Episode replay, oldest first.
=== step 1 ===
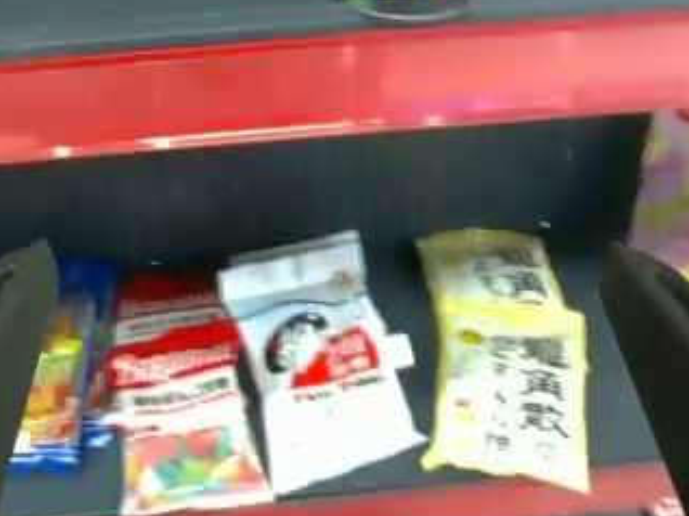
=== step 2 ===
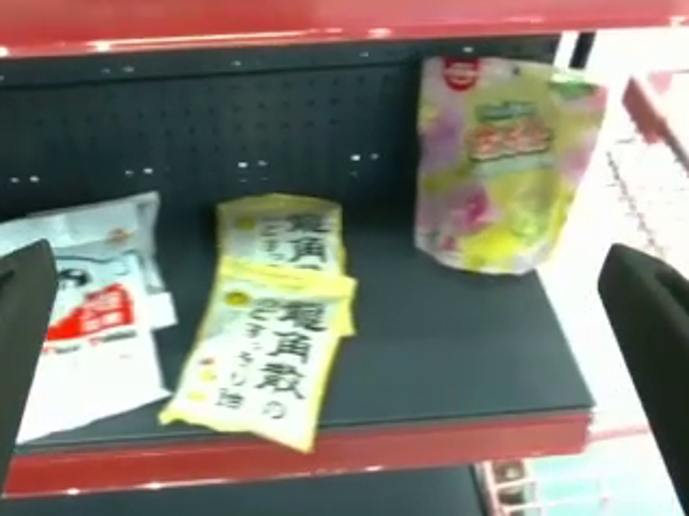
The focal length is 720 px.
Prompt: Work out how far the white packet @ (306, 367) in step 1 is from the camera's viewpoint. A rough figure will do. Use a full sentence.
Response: The distance between the lens and the white packet @ (306, 367) in step 1 is 64 cm.

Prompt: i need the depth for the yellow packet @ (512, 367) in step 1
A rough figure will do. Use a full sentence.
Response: The z-distance from the camera to the yellow packet @ (512, 367) in step 1 is 65 cm.

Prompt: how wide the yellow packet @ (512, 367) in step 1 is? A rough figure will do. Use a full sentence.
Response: The span of the yellow packet @ (512, 367) in step 1 from edge to edge is 13 cm.

